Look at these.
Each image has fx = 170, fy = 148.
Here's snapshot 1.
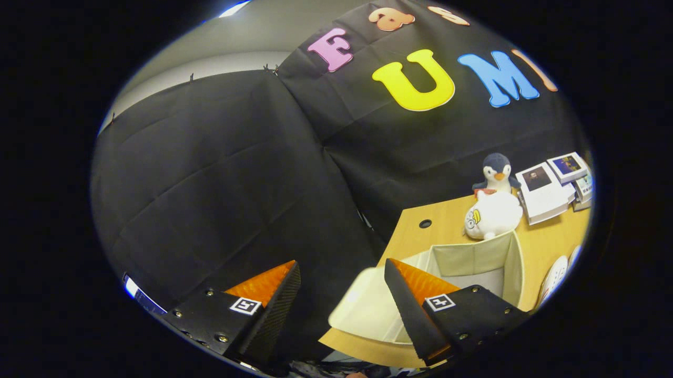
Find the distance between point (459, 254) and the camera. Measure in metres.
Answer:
0.298
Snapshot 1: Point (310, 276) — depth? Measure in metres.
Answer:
0.726
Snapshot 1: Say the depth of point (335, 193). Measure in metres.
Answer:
0.915
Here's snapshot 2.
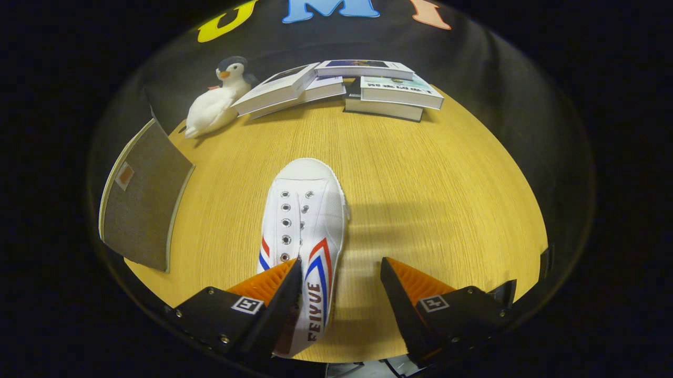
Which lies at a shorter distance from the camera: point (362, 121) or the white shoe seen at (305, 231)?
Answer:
white shoe seen at (305, 231)
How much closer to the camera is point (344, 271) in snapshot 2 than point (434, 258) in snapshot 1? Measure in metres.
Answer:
0.167
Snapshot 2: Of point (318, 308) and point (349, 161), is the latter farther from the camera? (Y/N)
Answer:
Y
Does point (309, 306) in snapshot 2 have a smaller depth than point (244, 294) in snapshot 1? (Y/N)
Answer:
N
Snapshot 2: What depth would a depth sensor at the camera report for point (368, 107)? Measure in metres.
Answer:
0.294
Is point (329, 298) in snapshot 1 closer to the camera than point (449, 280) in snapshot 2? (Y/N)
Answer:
N
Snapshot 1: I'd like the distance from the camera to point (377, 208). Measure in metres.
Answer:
0.986
